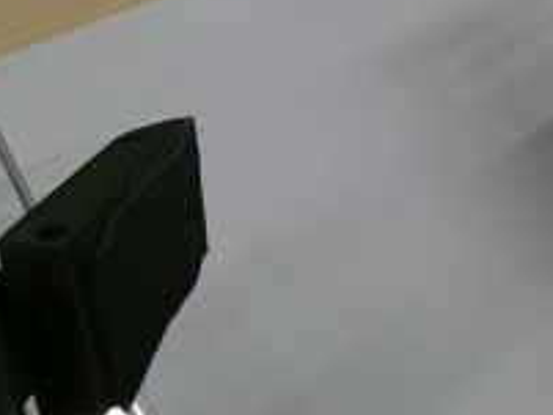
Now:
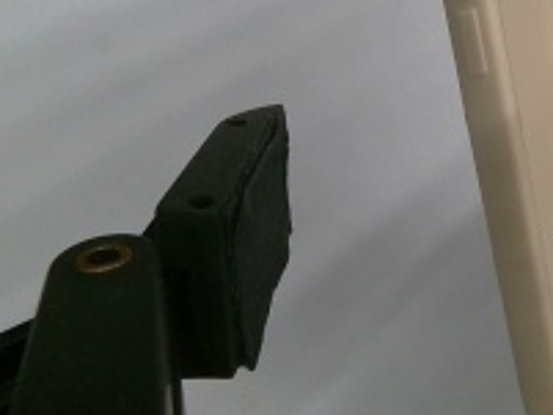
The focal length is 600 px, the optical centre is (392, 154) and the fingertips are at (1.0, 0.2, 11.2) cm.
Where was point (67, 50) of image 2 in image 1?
[296, 130]
